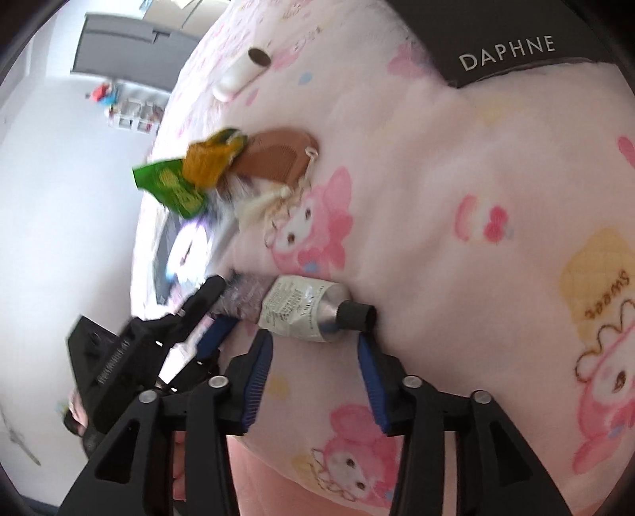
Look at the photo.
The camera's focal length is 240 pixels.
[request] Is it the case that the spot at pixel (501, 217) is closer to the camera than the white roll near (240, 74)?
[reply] yes
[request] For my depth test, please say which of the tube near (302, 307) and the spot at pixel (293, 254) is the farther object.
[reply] the spot at pixel (293, 254)
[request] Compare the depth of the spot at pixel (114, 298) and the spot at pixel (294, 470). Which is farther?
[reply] the spot at pixel (114, 298)
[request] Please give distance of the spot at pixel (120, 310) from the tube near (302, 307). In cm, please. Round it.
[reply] 237 cm
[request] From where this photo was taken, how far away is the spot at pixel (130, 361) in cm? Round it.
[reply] 10 cm
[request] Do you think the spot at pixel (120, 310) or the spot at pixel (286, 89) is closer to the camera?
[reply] the spot at pixel (286, 89)
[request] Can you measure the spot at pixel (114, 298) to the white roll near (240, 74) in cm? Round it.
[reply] 225 cm
